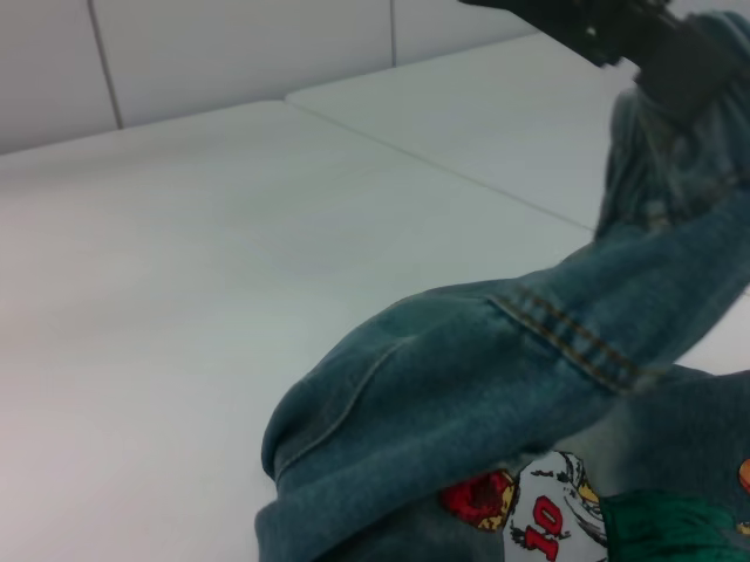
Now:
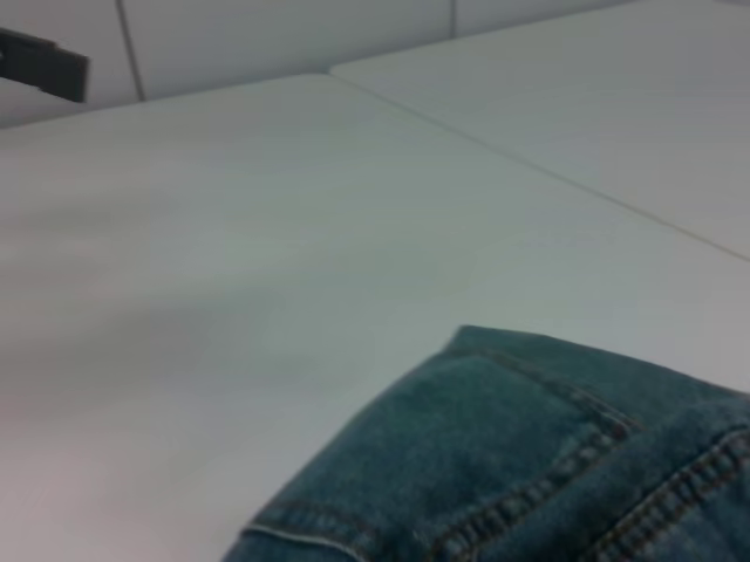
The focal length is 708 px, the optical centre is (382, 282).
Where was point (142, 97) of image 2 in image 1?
[120, 125]
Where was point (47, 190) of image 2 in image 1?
[47, 206]
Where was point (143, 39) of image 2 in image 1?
[120, 75]
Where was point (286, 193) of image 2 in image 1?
[251, 202]
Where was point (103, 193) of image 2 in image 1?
[96, 207]
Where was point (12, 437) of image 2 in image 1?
[48, 385]
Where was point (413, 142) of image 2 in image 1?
[356, 157]
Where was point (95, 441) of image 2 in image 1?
[113, 384]
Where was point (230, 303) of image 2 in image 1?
[209, 287]
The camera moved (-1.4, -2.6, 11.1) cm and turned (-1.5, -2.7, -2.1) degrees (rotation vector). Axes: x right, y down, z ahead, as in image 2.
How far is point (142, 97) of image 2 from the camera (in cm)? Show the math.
In image 1: (120, 125)
Lens distortion: small
Without the rotation = (120, 125) rotated by (1.5, 2.7, 2.1) degrees = (162, 99)
Shift in x = 162 - 142 = 20 px
Pixels from centre = 162 - 382 = -220 px
Depth = (focal length * move right - pixels from centre * move ahead) / shift = (708 * (-1.4) - (-220) * 11.1) / 20 = (-991.2 - (-2442)) / 20 = 1450.8 / 20 = 72.5 cm
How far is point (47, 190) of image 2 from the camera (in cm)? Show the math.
In image 1: (47, 206)
Lens distortion: small
Without the rotation = (47, 206) rotated by (1.5, 2.7, 2.1) degrees = (89, 178)
Shift in x = 89 - 47 = 42 px
Pixels from centre = 89 - 382 = -293 px
Depth = (focal length * move right - pixels from centre * move ahead) / shift = (708 * (-1.4) - (-293) * 11.1) / 42 = (-991.2 - (-3252.3)) / 42 = 2261.1 / 42 = 53.8 cm
